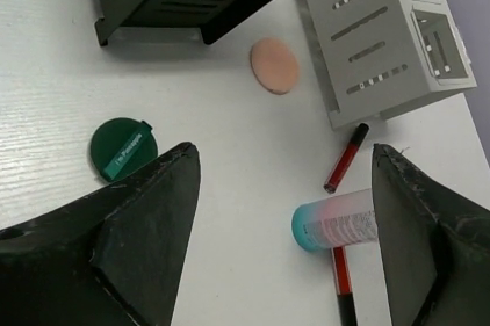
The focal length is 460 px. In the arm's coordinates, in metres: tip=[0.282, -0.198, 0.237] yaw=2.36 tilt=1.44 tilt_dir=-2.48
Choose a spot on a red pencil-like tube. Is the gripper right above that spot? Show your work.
Red pencil-like tube: at (361, 131)
Going straight down, the gripper lands at: (57, 248)
Gap right in the picture ≈ 0.289 m
Gap up in the picture ≈ 0.167 m
Picture right, in the arm's axes = (cos(yaw), sin(yaw)) = (cos(2.36), sin(2.36)) = (-0.710, 0.704)
Picture up, in the arm's axes = (-sin(yaw), cos(yaw)) = (-0.704, -0.710)
Move = gap right * picture right + gap up * picture up = 0.289 * (-0.710, 0.704) + 0.167 * (-0.704, -0.710) = (-0.323, 0.085) m
Target = tip + move = (0.282, -0.198) + (-0.323, 0.085) = (-0.041, -0.113) m
Length of the move = sqrt((-0.323)^2 + 0.085^2) = 0.334 m
Lined up (within 0.02 m)? 0.334 >= 0.02, so no
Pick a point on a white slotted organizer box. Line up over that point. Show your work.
White slotted organizer box: at (395, 57)
Going straight down, the gripper lands at: (57, 248)
Gap right in the picture ≈ 0.233 m
Gap up in the picture ≈ 0.198 m
Picture right, in the arm's axes = (cos(yaw), sin(yaw)) = (cos(2.36), sin(2.36)) = (-0.710, 0.704)
Picture up, in the arm's axes = (-sin(yaw), cos(yaw)) = (-0.704, -0.710)
Move = gap right * picture right + gap up * picture up = 0.233 * (-0.710, 0.704) + 0.198 * (-0.704, -0.710) = (-0.305, 0.023) m
Target = tip + move = (0.282, -0.198) + (-0.305, 0.023) = (-0.023, -0.175) m
Length of the move = sqrt((-0.305)^2 + 0.023^2) = 0.306 m
Already lined up (within 0.02 m)? 0.306 >= 0.02, so no
